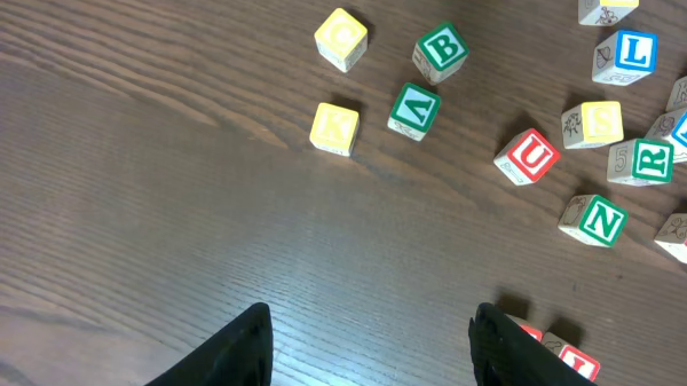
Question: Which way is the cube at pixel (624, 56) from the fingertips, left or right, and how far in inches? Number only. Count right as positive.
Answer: 7.6

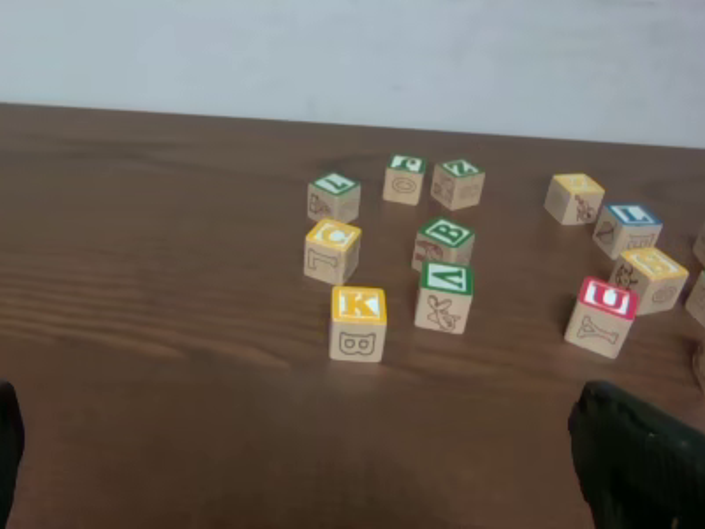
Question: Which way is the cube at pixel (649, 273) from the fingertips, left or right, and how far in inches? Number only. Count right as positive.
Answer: 8.8

